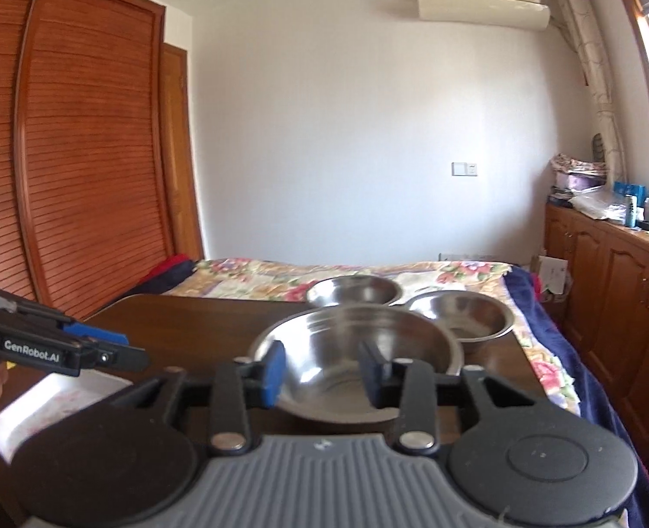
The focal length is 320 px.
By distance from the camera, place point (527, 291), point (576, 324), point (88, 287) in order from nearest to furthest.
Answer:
point (88, 287), point (527, 291), point (576, 324)

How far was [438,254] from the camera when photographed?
2025mm

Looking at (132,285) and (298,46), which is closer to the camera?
(132,285)

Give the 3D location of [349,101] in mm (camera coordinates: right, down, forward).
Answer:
(159, -1048, 1885)

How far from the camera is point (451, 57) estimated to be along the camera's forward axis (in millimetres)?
1629

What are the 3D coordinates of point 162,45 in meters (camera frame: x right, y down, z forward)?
(-0.757, -1.032, 1.106)

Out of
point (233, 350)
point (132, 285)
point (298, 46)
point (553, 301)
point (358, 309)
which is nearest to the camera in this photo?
point (358, 309)

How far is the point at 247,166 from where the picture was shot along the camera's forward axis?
2.177 metres

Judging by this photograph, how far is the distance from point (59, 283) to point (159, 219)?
582mm

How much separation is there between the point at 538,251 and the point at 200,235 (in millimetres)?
2471

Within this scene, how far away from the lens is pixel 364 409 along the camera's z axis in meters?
0.254

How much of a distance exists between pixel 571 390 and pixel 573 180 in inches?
57.85

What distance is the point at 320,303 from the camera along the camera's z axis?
0.436m

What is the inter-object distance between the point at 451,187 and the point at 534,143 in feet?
2.209

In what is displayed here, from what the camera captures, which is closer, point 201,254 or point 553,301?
point 553,301

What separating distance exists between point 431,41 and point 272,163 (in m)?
1.381

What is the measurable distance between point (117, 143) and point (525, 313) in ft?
5.227

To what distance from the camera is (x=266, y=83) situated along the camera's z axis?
77.41 inches

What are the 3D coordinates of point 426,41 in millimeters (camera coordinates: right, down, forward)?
(654, -1441, 1637)

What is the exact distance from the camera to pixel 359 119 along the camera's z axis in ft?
6.251

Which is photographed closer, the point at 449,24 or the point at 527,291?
the point at 527,291

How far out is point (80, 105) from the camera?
0.788m

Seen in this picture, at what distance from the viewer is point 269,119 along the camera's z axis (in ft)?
6.691
